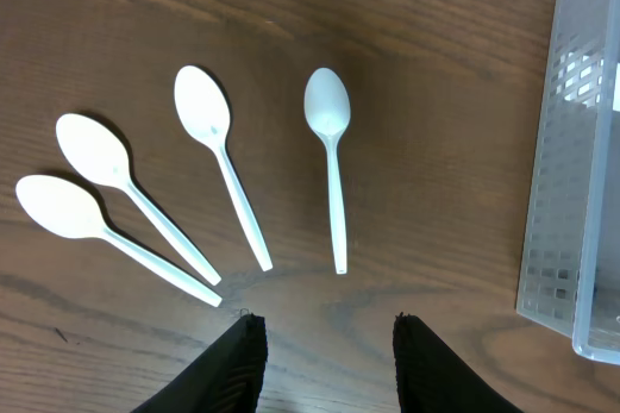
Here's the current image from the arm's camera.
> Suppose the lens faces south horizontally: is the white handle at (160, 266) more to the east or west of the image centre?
east
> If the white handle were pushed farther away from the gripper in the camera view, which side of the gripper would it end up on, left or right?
left
